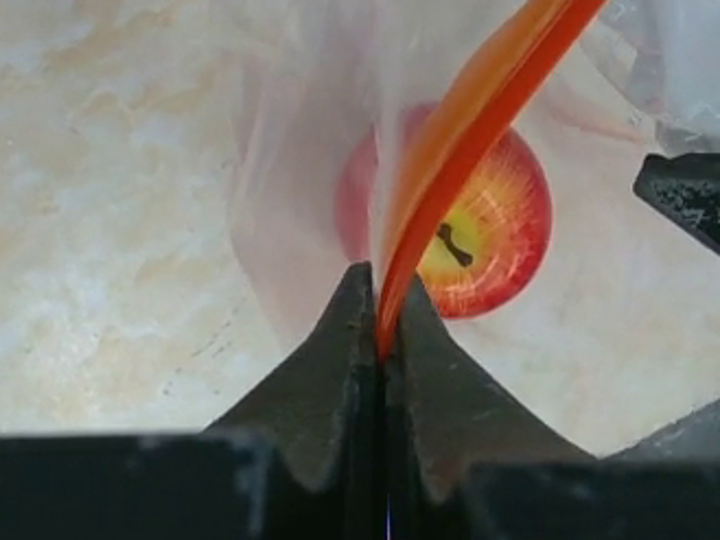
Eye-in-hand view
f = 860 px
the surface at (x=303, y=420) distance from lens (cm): 8.6
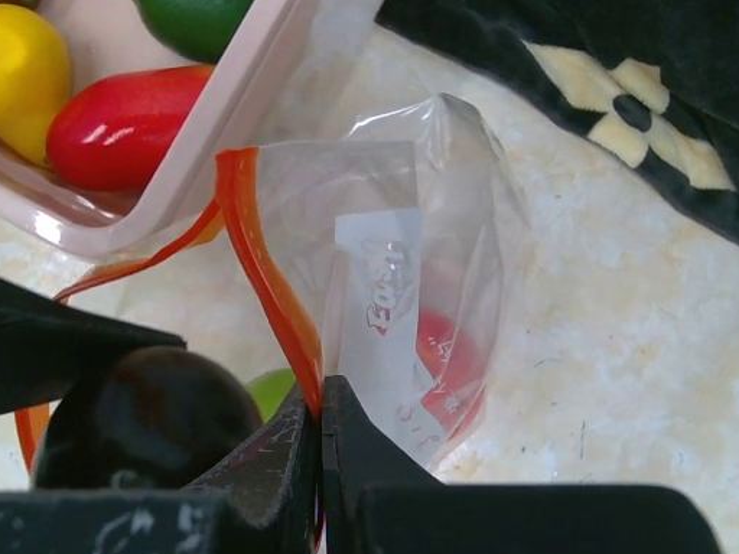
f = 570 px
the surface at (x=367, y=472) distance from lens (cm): 8.2
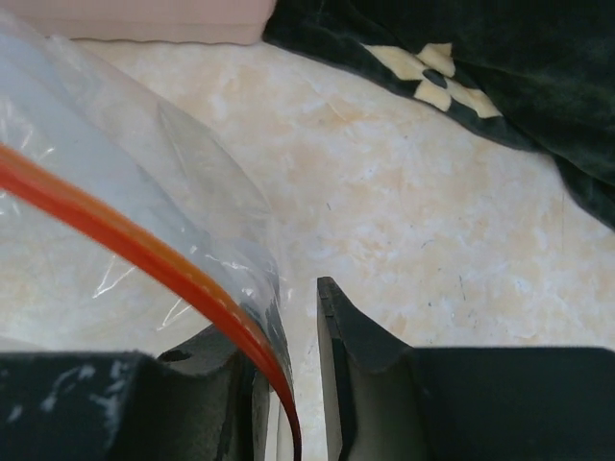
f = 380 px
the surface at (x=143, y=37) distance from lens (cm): 32.3
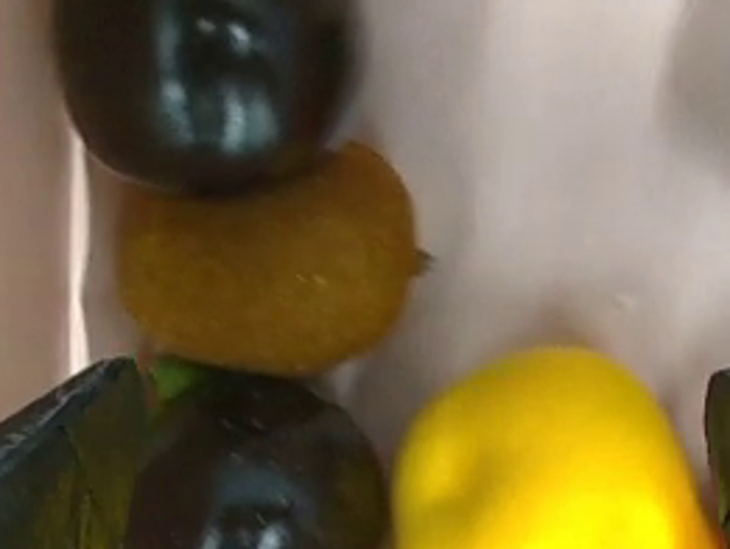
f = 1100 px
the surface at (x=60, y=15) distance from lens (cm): 22.0
